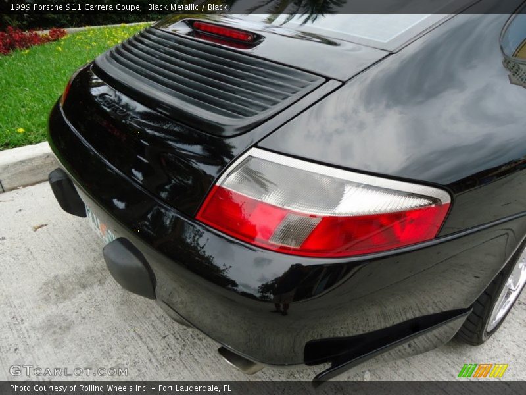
depth reading for the red taillight lens at column 321, row 208 = 4.2 ft
the black rubber trim at column 372, row 343 depth estimate = 4.6 ft
distance between the black rubber trim at column 372, row 343 and the red taillight lens at column 321, row 208 = 1.1 ft
distance from camera to the chrome exhaust pipe = 4.7 ft
